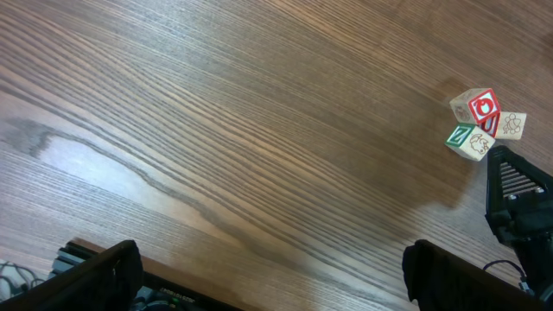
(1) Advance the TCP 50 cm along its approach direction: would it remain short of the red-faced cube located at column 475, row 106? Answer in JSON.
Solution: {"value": false}
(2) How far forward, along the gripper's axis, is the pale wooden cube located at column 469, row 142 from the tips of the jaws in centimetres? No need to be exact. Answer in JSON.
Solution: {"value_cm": 21}
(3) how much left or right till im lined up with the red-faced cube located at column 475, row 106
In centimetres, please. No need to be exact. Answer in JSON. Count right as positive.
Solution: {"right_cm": 21}
